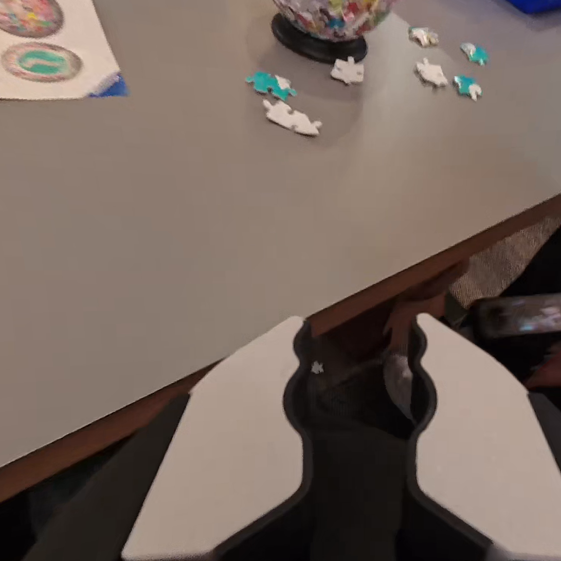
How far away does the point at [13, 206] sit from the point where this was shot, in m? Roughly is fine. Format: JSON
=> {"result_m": 0.27}
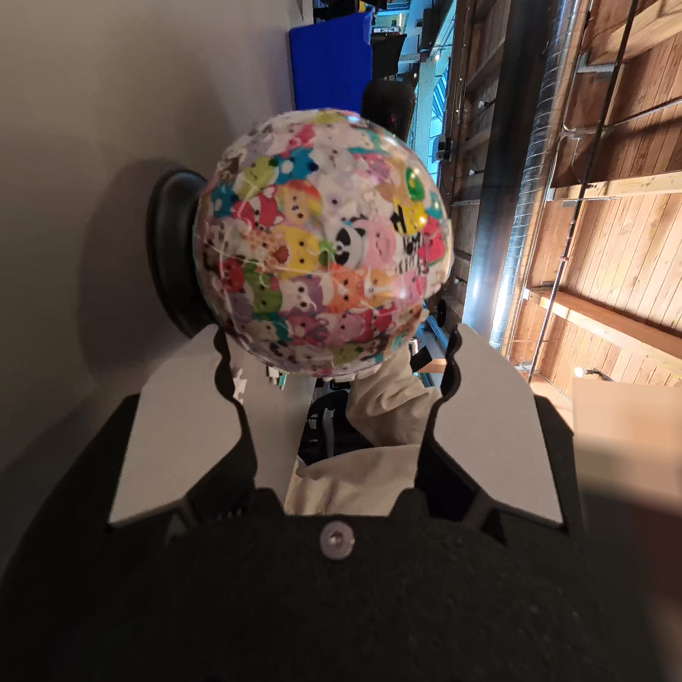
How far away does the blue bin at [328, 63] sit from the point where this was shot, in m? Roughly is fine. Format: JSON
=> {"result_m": 0.36}
